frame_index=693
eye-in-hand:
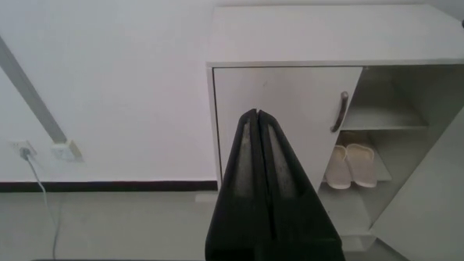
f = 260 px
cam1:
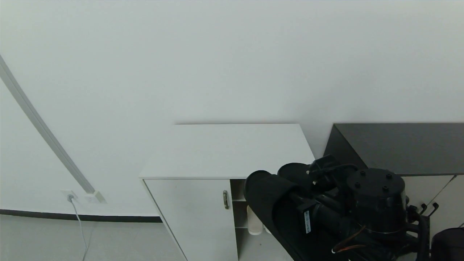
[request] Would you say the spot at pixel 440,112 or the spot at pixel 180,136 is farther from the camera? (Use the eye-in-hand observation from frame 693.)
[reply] The spot at pixel 180,136.
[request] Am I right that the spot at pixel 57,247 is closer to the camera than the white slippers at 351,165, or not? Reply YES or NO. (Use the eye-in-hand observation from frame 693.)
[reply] NO.
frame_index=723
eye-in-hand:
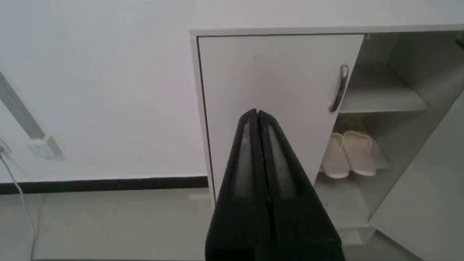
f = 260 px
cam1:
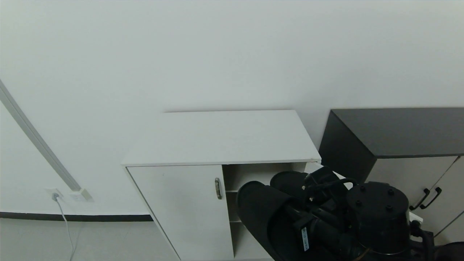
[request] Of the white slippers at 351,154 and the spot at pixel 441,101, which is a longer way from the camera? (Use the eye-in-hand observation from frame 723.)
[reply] The white slippers at 351,154.
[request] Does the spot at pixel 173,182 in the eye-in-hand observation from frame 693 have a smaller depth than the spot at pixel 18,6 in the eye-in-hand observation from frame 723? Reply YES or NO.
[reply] NO.
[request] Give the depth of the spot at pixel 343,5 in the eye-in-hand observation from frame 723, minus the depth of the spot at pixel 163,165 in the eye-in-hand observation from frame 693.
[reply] -64.9 centimeters.
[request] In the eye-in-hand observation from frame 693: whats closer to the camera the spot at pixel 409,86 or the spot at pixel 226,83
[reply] The spot at pixel 226,83.
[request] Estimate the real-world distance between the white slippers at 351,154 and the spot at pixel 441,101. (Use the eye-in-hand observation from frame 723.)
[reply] 28.0 centimeters.
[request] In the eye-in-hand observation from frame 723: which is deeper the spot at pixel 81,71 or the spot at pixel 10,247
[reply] The spot at pixel 10,247.
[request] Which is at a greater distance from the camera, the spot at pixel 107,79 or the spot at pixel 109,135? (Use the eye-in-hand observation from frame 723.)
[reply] The spot at pixel 109,135.
